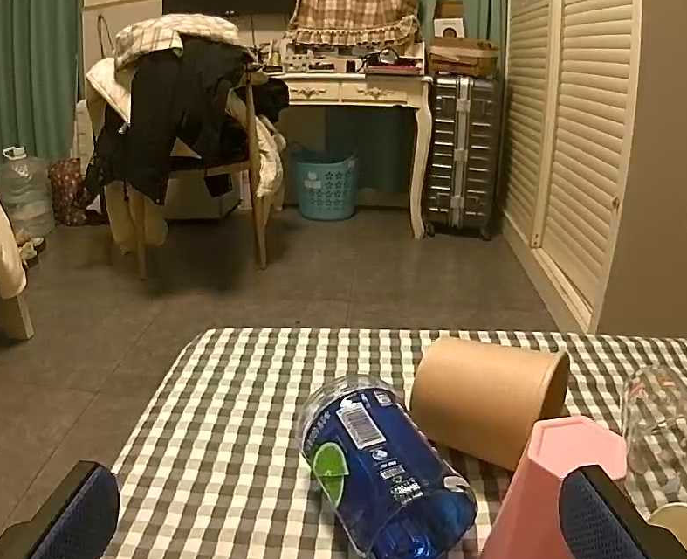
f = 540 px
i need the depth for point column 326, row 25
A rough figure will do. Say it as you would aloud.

Two hundred thirty-one centimetres.

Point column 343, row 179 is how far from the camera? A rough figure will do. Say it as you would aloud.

Two hundred fifty-four centimetres.

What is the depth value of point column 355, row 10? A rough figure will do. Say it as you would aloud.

Two hundred thirty centimetres.

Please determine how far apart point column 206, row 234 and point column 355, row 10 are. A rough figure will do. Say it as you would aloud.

One hundred twenty-six centimetres.

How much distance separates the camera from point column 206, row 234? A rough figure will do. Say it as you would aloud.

Two hundred forty centimetres.

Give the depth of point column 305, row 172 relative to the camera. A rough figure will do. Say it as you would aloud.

Two hundred fifty-four centimetres.

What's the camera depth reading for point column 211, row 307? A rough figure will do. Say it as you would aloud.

One hundred seventy-four centimetres.

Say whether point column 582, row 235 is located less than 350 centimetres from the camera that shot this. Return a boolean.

True

